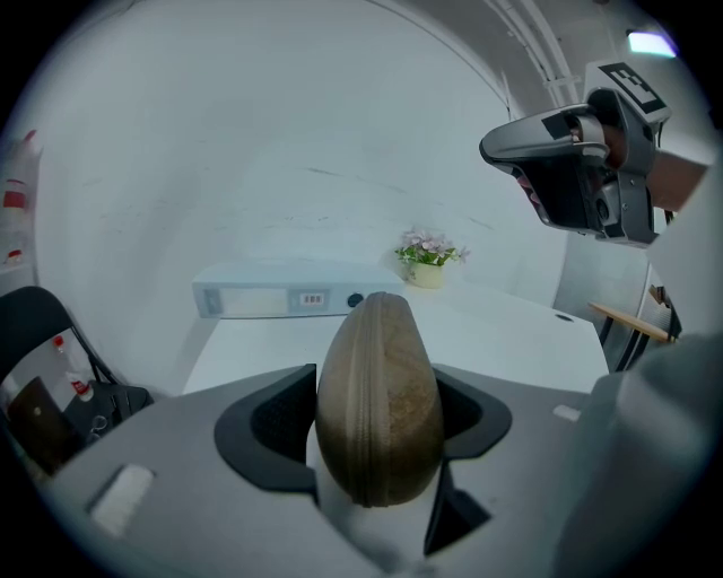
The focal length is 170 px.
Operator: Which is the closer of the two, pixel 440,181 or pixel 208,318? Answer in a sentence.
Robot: Pixel 208,318 is nearer.
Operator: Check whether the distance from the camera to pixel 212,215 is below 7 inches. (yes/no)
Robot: No.
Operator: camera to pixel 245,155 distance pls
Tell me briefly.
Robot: Estimated at 12.0 inches.
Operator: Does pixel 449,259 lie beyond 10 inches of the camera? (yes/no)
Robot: Yes.
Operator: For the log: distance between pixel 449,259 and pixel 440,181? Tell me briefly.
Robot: About 13.4 inches, straight-line.
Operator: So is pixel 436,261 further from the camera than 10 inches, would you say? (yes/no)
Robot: Yes.
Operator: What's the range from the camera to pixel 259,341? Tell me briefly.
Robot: Around 7.2 inches.
